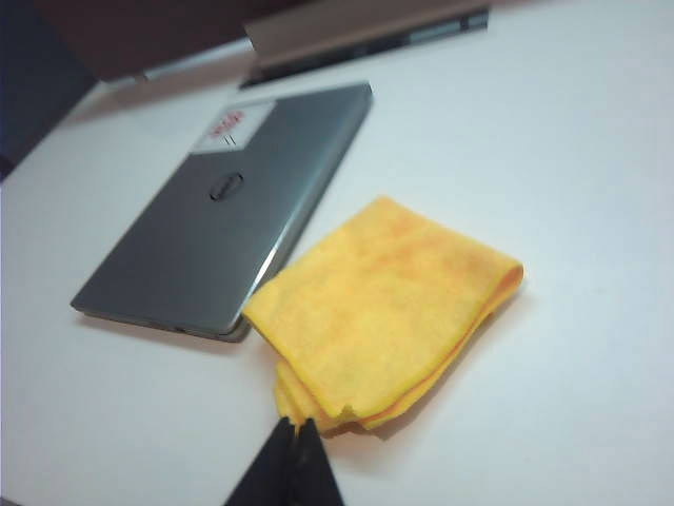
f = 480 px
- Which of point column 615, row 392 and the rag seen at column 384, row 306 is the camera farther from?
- The rag seen at column 384, row 306
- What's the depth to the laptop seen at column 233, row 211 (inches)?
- 18.6in
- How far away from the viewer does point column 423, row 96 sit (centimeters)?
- 50.3cm
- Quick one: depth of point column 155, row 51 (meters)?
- 0.879m
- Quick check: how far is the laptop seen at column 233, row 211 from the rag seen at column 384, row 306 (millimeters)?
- 216mm
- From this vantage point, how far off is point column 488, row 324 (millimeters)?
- 302mm
